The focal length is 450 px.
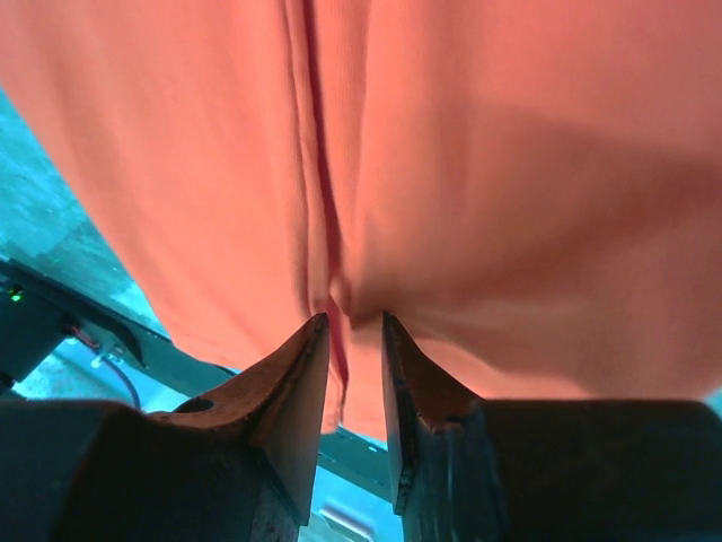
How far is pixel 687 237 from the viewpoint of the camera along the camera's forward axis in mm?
84

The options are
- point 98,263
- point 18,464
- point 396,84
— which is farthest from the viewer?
point 98,263

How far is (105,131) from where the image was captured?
14.8cm

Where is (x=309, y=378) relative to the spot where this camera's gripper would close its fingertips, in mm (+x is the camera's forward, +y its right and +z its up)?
(-40, -10, -9)

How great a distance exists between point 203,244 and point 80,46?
0.073 meters

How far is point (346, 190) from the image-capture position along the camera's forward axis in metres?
0.115

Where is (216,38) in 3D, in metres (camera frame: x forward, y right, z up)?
(0.101, -0.035, 0.053)

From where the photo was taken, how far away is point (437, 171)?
9.8cm

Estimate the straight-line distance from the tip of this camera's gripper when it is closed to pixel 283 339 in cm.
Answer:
5.7

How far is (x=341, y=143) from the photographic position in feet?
0.345

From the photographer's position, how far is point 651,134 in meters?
0.075

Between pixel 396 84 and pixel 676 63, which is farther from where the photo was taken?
pixel 396 84

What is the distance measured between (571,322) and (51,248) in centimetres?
31.1

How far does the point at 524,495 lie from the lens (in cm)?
3.0

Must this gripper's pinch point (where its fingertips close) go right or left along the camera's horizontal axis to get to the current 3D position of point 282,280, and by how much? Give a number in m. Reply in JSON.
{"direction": "left", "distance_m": 0.026}

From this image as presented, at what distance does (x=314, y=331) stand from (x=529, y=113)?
0.079m

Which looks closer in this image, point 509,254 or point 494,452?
point 494,452

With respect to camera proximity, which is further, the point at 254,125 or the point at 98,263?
the point at 98,263

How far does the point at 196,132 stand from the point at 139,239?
0.085 metres

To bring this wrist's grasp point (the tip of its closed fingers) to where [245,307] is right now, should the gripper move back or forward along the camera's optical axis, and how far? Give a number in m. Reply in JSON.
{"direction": "forward", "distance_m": 0.043}

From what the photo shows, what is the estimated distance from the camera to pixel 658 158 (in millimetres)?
77

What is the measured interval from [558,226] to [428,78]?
0.042 metres

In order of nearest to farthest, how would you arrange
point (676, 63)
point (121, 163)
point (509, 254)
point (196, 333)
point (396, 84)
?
point (676, 63) < point (396, 84) < point (509, 254) < point (121, 163) < point (196, 333)

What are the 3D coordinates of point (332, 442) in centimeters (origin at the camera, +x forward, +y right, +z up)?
(31.6, -2.7, -12.4)

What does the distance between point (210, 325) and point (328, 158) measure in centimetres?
14.5

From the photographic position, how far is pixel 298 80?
0.314 ft

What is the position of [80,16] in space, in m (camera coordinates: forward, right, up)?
(0.115, -0.076, 0.066)
